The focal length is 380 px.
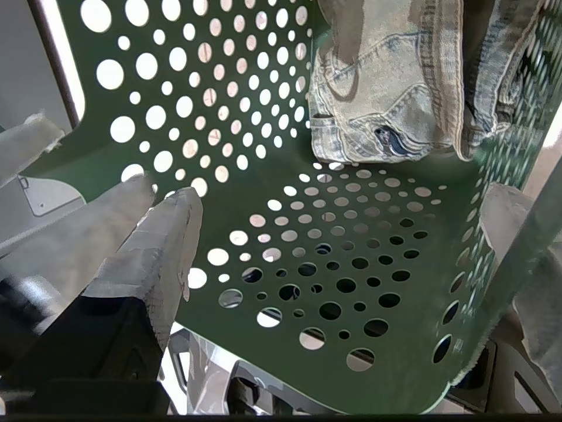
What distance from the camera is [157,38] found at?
0.924ft

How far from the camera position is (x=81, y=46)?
0.240 meters

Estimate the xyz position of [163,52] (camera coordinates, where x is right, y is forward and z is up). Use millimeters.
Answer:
(-87, 289, 118)

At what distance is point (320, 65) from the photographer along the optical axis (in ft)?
1.317

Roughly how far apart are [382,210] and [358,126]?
0.087 meters

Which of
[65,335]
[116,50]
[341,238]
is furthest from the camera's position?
[341,238]

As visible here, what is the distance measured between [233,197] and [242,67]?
4.83 inches

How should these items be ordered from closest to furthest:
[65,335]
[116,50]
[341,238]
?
[65,335] < [116,50] < [341,238]

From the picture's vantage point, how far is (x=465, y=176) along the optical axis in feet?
1.238

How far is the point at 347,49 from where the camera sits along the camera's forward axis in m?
0.341

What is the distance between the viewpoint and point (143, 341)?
0.081 metres

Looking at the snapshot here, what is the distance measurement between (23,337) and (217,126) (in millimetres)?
247

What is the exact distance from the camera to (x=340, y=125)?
0.390m

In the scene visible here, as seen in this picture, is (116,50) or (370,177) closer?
(116,50)

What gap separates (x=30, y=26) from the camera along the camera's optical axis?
0.721m

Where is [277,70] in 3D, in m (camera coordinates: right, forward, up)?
(-0.003, 0.394, 0.145)

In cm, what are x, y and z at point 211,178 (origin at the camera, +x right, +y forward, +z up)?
(-6.5, 36.1, 3.0)

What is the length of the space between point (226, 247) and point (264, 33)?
8.04 inches

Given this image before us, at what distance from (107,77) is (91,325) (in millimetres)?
232

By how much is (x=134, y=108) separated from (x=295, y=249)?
0.574ft

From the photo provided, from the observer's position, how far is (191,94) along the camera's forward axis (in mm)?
324

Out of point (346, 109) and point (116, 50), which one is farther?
point (346, 109)

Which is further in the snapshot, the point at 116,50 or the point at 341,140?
the point at 341,140
